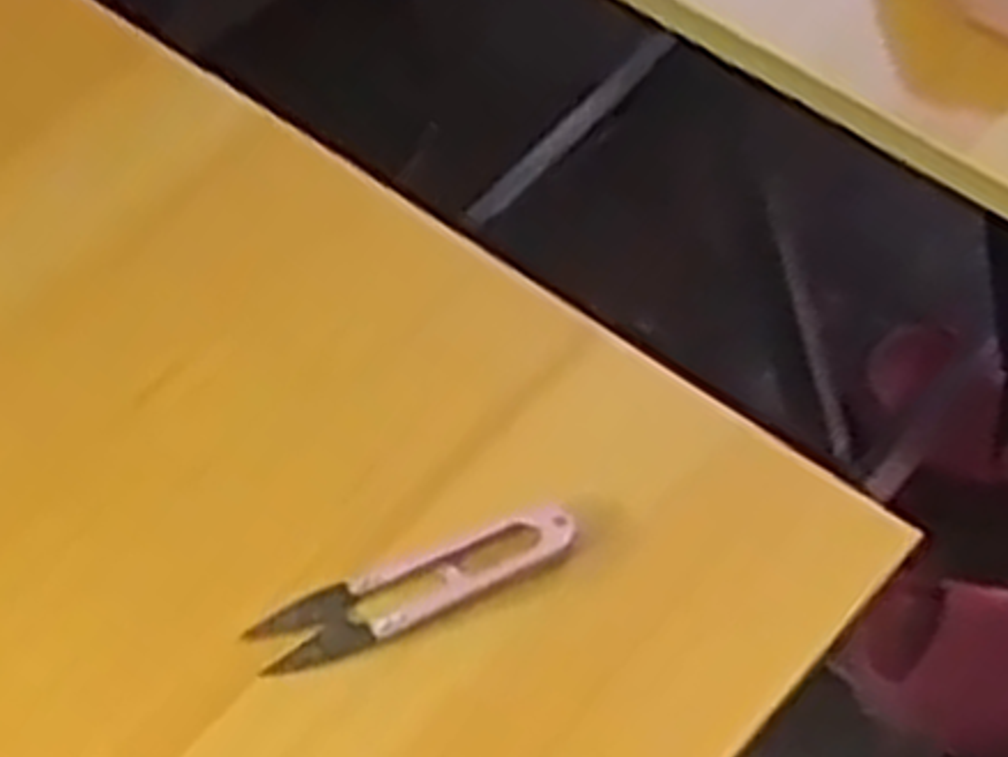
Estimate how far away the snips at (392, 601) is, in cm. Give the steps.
Edges: (246, 641), (573, 516)
True size ≈ 10.4 cm
Size in pixels = √((573 − 246)² + (641 − 516)²) = 350 px
Focal length ≈ 1830 px
Distance from the camera = focal length × true size / size in pixels = 1830 × 10.4 / 350 = 54.4 cm
